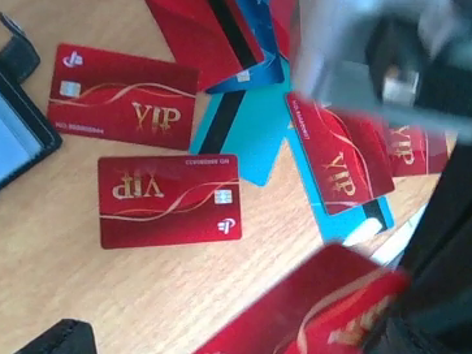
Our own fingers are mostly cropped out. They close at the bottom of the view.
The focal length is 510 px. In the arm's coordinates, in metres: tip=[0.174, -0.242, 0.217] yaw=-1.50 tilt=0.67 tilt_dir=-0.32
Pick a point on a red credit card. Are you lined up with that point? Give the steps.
Red credit card: at (157, 201)
Spot straight below the gripper: (132, 279)
Gap right in the picture: about 0.012 m
Gap up in the picture: about 0.045 m
Picture right, in the arm's axes = (cos(yaw), sin(yaw)) = (cos(-1.50), sin(-1.50)) = (0.071, -0.997)
Picture up, in the arm's axes = (-sin(yaw), cos(yaw)) = (0.997, 0.071)
Move = gap right * picture right + gap up * picture up = 0.012 * (0.071, -0.997) + 0.045 * (0.997, 0.071) = (0.046, -0.009) m
Target = tip + move = (0.174, -0.242) + (0.046, -0.009) = (0.220, -0.251) m
Distance to move = sqrt(0.046^2 + (-0.009)^2) = 0.047 m
Lined up (within 0.02 m)? 0.047 >= 0.02, so no
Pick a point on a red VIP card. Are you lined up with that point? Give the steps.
Red VIP card: at (343, 145)
Spot straight below the gripper: (132, 279)
Gap right in the picture: about 0.135 m
Gap up in the picture: about 0.088 m
Picture right, in the arm's axes = (cos(yaw), sin(yaw)) = (cos(-1.50), sin(-1.50)) = (0.071, -0.997)
Picture up, in the arm's axes = (-sin(yaw), cos(yaw)) = (0.997, 0.071)
Move = gap right * picture right + gap up * picture up = 0.135 * (0.071, -0.997) + 0.088 * (0.997, 0.071) = (0.097, -0.128) m
Target = tip + move = (0.174, -0.242) + (0.097, -0.128) = (0.271, -0.370) m
Distance to move = sqrt(0.097^2 + (-0.128)^2) = 0.161 m
Lined up (within 0.02 m)? 0.161 >= 0.02, so no
